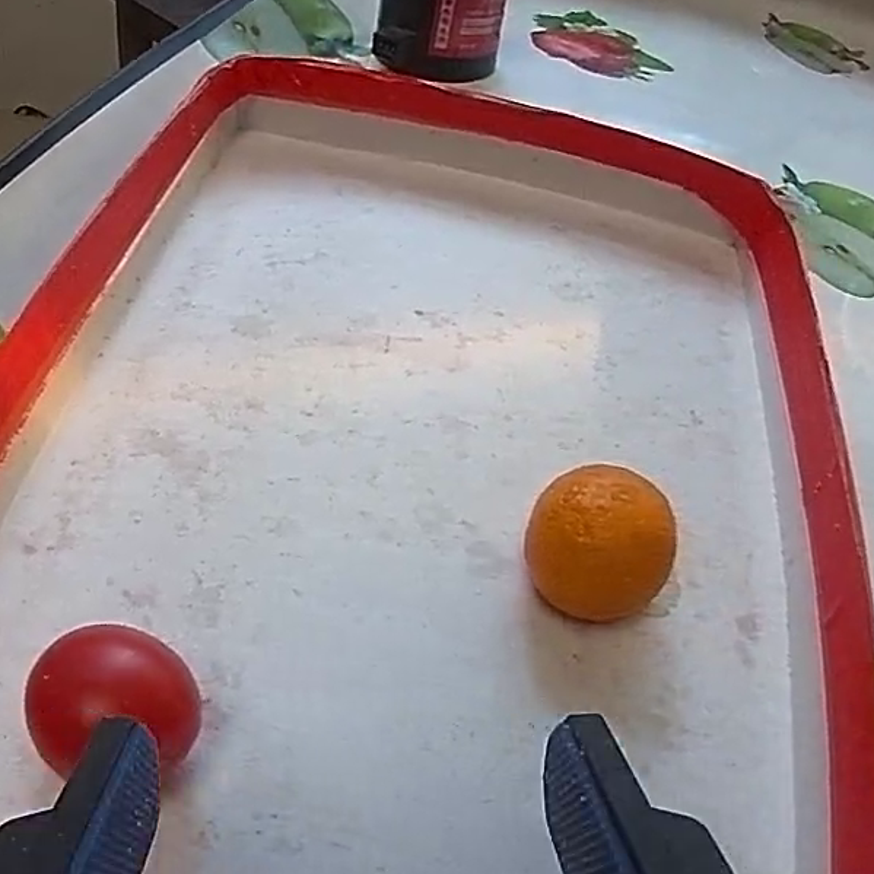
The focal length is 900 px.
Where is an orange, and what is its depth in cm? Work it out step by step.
Location: (600, 543)
Edges: (600, 463), (600, 625)
Size in the image = 625 - 463 = 162 px
True size ≈ 3.5 cm
Depth = focal length * true size / size in the image = 900 * 3.5 / 162 = 19.4 cm
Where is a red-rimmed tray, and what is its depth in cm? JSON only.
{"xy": [811, 365], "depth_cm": 23.4}
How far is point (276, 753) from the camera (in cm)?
17.4
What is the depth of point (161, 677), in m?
0.157
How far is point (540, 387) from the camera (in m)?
0.244
